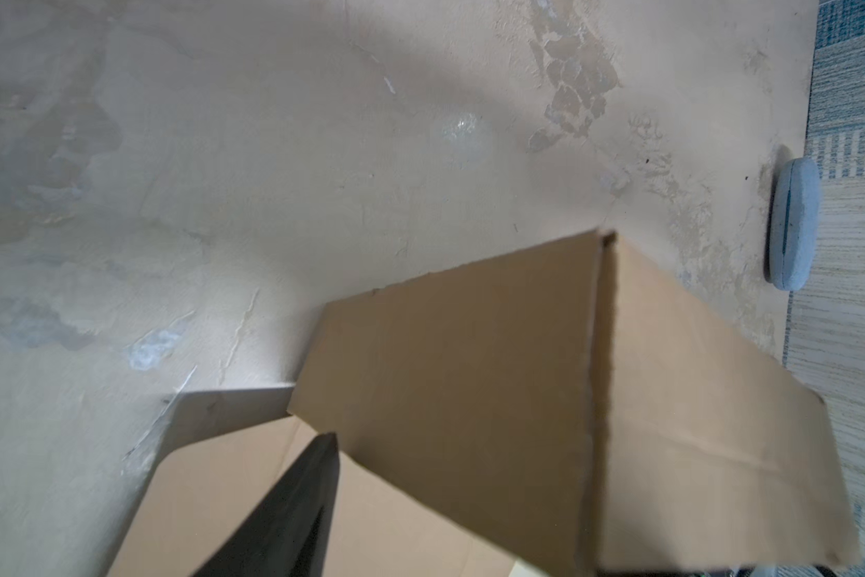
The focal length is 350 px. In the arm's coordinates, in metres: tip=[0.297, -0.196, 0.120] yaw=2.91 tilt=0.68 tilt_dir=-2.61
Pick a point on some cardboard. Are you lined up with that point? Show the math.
Cardboard: at (214, 478)
Spot straight below the gripper: (334, 354)
Gap right in the image ≈ -0.055 m
Gap up in the image ≈ -0.046 m
Image right, in the arm's axes = (cos(yaw), sin(yaw)) = (cos(2.91), sin(2.91)) = (-0.973, 0.230)
Image up, in the arm's axes = (-sin(yaw), cos(yaw)) = (-0.230, -0.973)
Move = gap right * image right + gap up * image up = -0.055 * (-0.973, 0.230) + (-0.046) * (-0.230, -0.973) = (0.064, 0.032) m
Goal = tip + move = (0.297, -0.196) + (0.064, 0.032) = (0.361, -0.164) m
Distance to move = sqrt(0.064^2 + 0.032^2) = 0.072 m
Lined up (within 0.02 m)? 0.072 >= 0.02, so no
